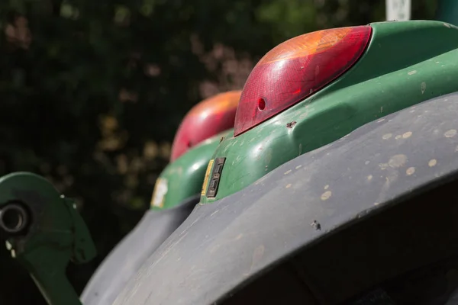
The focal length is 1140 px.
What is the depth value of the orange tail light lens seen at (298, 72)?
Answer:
177.5 cm
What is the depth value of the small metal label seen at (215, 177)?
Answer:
181.4 cm
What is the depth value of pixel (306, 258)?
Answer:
163.6 cm
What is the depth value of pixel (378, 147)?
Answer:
156.5 cm
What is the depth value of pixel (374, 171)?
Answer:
152.6 cm
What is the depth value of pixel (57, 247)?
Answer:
227.4 cm
